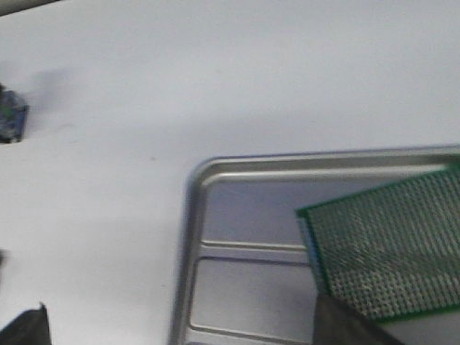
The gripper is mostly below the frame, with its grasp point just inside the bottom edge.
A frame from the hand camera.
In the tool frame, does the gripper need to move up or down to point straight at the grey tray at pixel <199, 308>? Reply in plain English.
For pointing at the grey tray at pixel <199, 308>, the required vertical shift in the gripper's frame is down.
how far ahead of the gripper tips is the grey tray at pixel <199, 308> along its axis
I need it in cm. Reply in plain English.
In the pointing direction, the distance still to close between the jaws and the grey tray at pixel <199, 308> is 10.4 centimeters.
